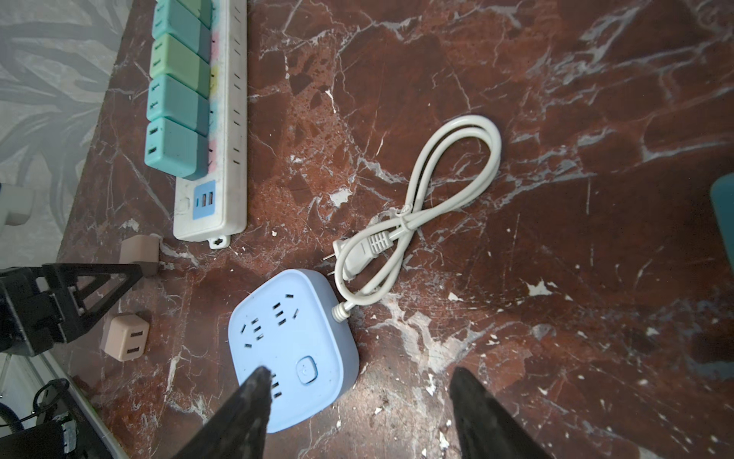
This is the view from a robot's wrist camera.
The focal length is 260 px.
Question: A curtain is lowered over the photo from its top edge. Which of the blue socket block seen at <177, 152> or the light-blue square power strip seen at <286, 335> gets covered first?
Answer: The blue socket block.

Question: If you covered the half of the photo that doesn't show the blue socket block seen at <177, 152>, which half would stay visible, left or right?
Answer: Left.

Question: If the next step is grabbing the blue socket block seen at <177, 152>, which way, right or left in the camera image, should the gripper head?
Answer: Left.

